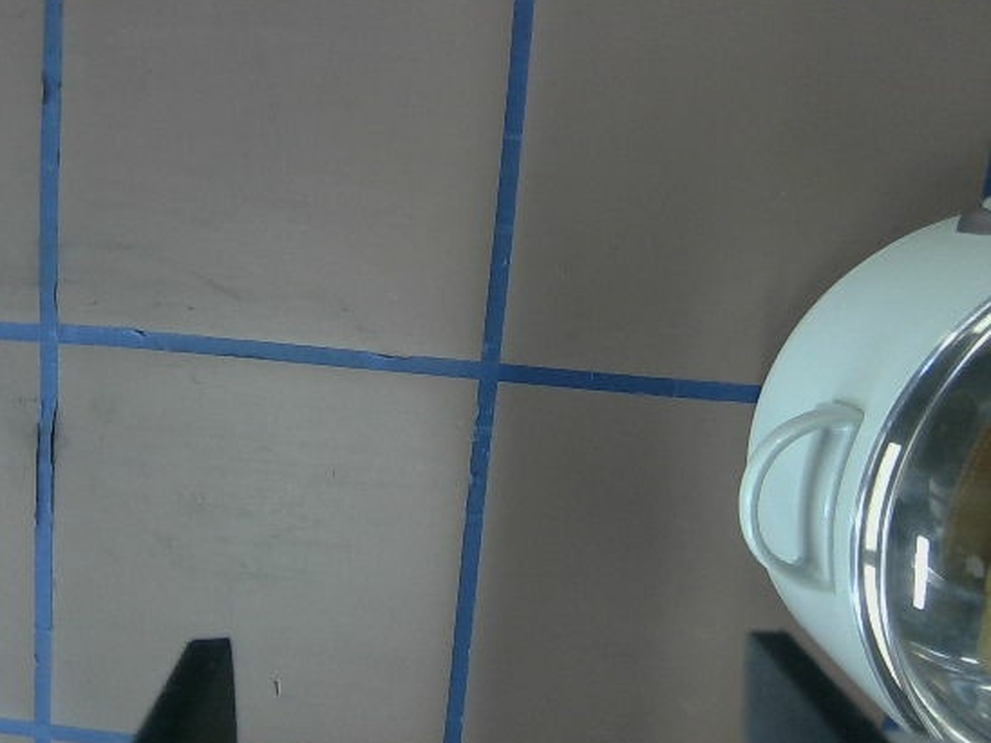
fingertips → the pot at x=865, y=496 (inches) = 8.1
